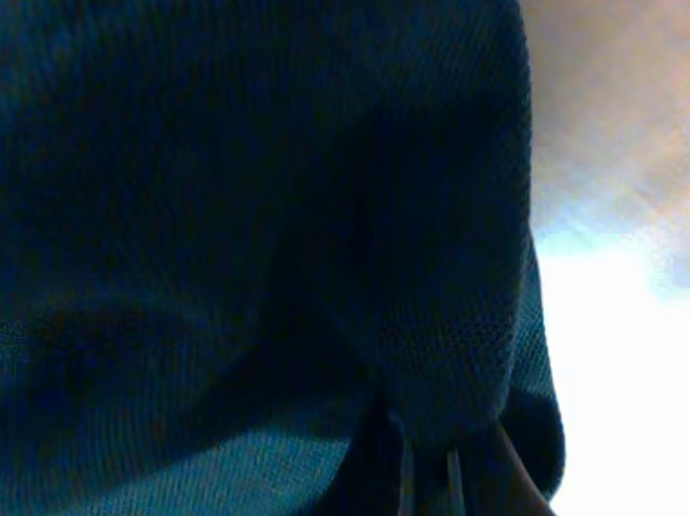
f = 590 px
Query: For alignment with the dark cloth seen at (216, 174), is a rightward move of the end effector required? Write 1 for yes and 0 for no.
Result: 0
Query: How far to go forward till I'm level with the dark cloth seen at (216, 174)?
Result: 12 mm
